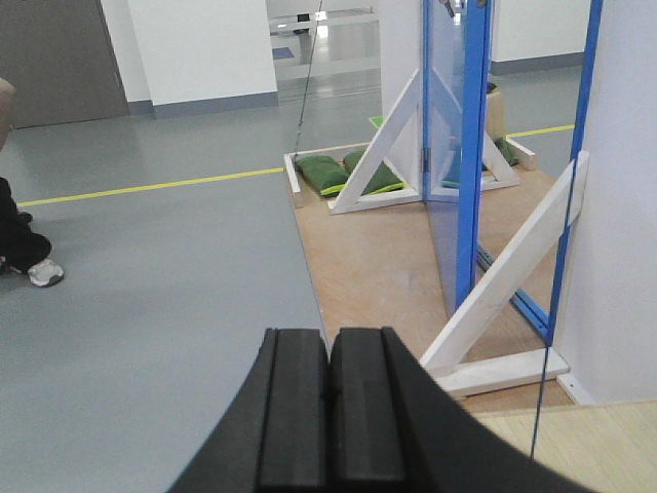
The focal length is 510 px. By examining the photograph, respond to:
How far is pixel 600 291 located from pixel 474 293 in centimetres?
26.3

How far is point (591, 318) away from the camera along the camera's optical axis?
1.169 meters

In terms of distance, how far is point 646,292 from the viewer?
975 millimetres

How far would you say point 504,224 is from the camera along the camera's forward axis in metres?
2.073

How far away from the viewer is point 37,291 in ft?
6.412

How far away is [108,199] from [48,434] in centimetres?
161.2

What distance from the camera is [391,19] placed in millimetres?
2306

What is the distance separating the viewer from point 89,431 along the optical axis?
51.83 inches

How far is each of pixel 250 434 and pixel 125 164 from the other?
11.141ft

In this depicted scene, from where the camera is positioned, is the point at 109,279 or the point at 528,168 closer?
the point at 109,279

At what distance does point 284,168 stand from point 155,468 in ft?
6.351

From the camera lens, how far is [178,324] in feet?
5.536

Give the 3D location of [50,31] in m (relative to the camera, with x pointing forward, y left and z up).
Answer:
(3.974, 2.149, 1.539)

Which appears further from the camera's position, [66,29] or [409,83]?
[66,29]

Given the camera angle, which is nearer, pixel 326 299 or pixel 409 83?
pixel 326 299

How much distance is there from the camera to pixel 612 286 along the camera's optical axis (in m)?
1.075

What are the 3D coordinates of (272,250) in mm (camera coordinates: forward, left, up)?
(2072, 226, -84)

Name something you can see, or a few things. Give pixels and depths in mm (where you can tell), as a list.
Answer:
- blue door (452, 154)
- white panel (626, 205): 996 mm
- wooden platform (370, 258): 1913 mm
